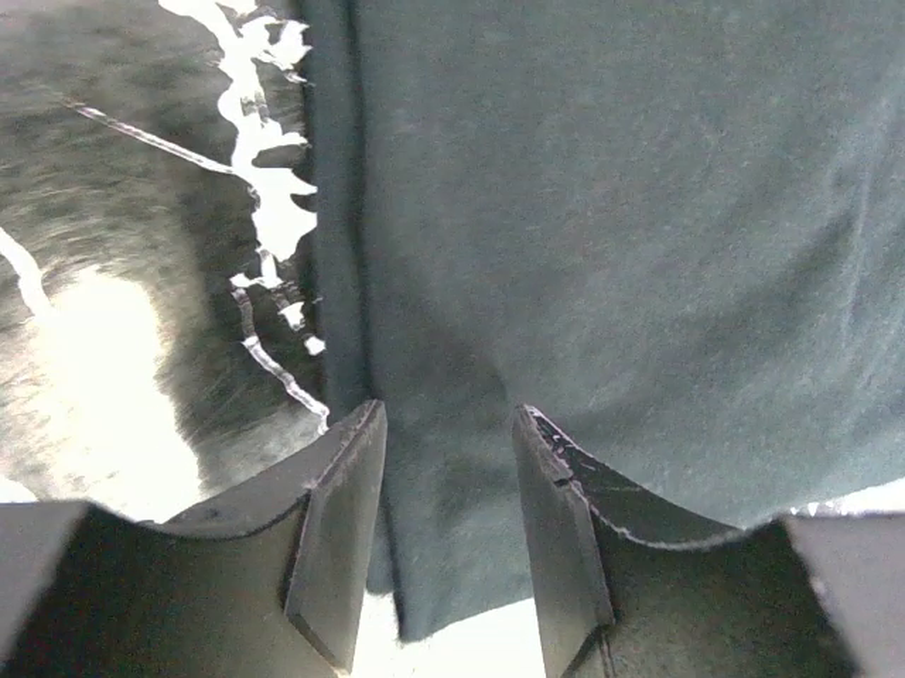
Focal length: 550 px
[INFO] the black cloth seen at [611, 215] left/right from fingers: Right 5 cm
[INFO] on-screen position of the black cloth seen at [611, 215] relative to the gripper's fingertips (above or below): Above
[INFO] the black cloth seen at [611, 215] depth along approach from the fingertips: 5 cm
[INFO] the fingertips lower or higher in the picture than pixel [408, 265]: Lower
